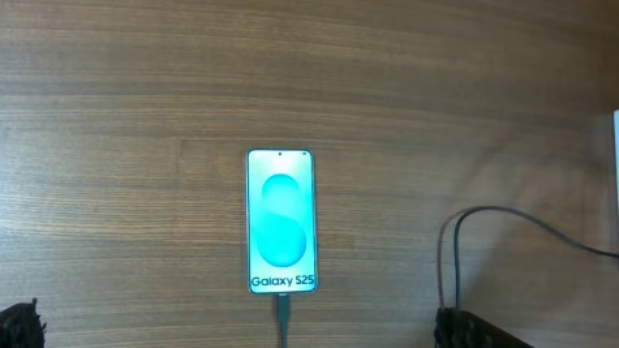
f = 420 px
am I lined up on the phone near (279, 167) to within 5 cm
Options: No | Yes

No

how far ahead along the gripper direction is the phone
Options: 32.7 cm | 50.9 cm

32.7 cm

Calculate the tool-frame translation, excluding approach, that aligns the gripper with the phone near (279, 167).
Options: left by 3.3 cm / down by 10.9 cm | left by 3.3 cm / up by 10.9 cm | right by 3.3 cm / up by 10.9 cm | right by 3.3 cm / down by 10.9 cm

right by 3.3 cm / down by 10.9 cm

